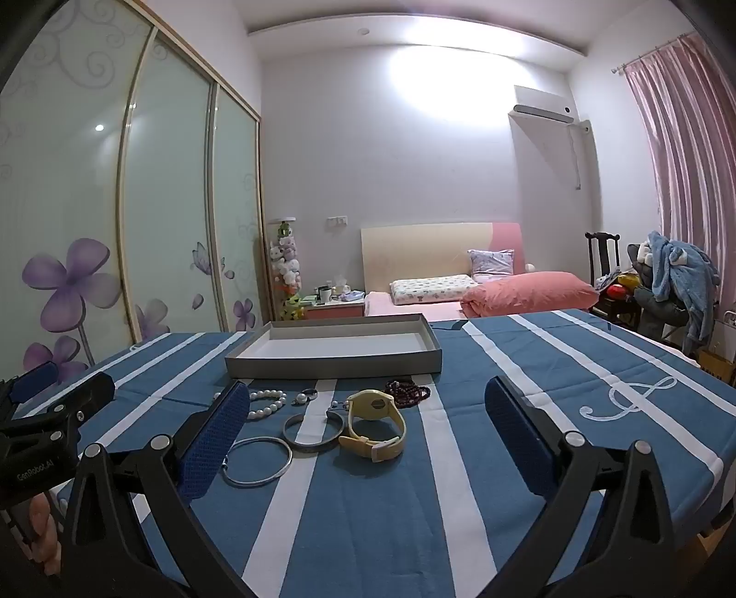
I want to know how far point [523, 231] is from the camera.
2.37 m.
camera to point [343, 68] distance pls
2.13 m.
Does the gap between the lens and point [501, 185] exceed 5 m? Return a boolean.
False
